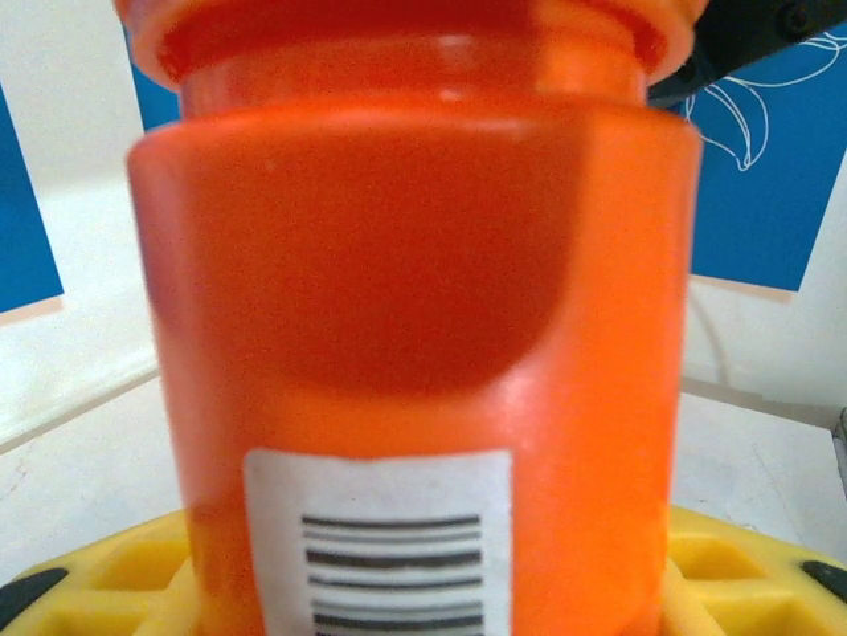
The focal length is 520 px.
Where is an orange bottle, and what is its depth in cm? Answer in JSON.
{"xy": [413, 208], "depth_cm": 4.4}
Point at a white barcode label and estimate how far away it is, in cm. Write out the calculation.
Pixel: (387, 546)
Endpoints: (252, 542), (511, 542)
Span in the image = 511 - 252 = 259 px
Actual span ≈ 2.6 cm
Distance from the camera = focal length · actual span / span in the image = 520 · 2.6 / 259 = 5.2 cm
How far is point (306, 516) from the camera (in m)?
0.050
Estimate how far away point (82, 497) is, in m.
0.448
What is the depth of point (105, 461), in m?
0.488
